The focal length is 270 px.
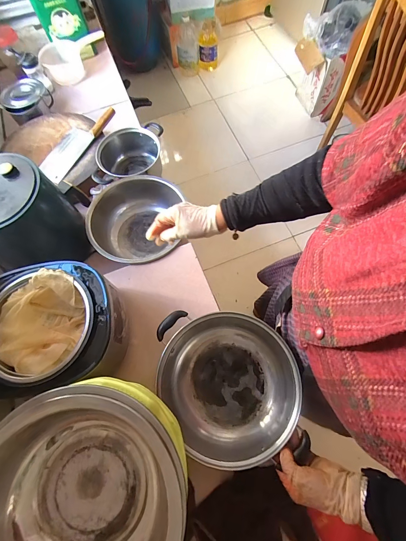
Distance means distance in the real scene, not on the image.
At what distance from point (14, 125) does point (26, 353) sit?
93.3 centimetres

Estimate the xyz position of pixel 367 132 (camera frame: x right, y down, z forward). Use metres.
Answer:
(0.175, -0.148, 0.286)

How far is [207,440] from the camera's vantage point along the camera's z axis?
1.645 ft

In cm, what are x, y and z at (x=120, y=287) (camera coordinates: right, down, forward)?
(-20.3, 4.1, 65.6)

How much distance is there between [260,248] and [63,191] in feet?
3.119

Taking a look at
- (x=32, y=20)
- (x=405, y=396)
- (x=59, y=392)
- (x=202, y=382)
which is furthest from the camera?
(x=32, y=20)

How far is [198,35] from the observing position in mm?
1823

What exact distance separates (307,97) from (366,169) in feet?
6.084

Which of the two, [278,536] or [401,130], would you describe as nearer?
[401,130]

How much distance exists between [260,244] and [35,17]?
1.348m

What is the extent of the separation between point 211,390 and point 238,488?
17.9 centimetres

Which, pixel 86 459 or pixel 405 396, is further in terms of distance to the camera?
pixel 86 459

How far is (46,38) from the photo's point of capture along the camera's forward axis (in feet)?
3.684

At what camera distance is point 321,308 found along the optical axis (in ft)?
0.910

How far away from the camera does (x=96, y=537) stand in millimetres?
407

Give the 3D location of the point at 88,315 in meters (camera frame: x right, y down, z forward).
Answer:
(-0.207, 0.081, 0.484)

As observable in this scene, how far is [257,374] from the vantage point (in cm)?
57.7

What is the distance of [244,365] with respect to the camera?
0.587 m

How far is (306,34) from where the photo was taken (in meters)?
1.542

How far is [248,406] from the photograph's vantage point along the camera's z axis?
0.559 m

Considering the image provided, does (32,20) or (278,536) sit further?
(32,20)

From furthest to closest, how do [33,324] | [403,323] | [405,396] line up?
[33,324] > [405,396] > [403,323]

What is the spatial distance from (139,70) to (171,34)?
337 mm
